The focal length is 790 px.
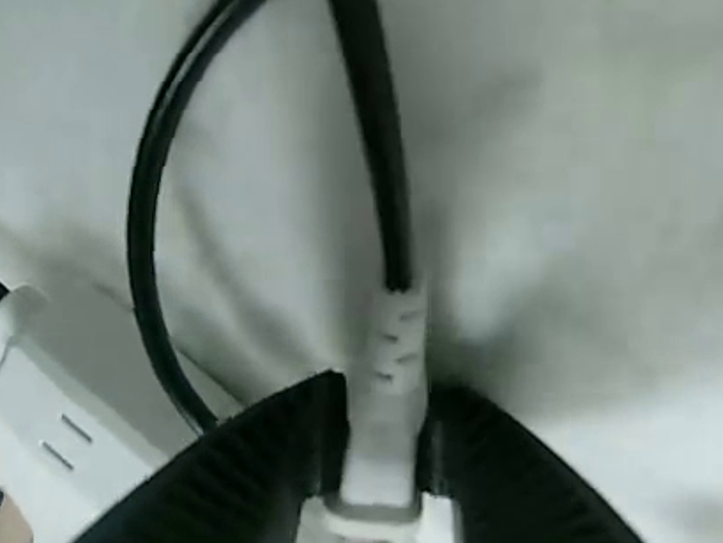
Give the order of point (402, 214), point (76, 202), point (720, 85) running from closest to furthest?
point (720, 85) → point (402, 214) → point (76, 202)

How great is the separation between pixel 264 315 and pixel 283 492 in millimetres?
47

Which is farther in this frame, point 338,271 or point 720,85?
point 338,271

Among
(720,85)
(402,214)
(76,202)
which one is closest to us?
(720,85)

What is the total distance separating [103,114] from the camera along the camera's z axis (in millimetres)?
136

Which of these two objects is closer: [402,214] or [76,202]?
[402,214]

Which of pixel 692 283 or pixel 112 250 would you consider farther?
pixel 112 250

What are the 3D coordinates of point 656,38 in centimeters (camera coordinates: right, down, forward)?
(3.3, -2.6, 8.7)

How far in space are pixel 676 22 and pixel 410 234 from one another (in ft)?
0.15

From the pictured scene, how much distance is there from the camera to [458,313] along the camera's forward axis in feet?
0.41

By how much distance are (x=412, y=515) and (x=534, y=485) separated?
0.107 feet

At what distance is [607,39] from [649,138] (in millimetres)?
13

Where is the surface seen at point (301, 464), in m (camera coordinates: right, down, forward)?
(-0.009, 0.028, 0.117)

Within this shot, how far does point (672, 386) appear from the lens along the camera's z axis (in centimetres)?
11.3

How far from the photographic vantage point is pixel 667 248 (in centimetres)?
10.1

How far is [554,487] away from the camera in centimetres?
10.1

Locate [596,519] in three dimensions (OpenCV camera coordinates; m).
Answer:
(0.028, 0.030, 0.095)

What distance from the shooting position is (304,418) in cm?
12.1

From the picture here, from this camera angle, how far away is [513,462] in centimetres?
10.7

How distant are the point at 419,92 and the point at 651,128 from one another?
30 millimetres

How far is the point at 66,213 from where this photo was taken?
15.8 cm

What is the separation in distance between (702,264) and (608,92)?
0.03 m

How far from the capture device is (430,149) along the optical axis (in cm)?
11.1
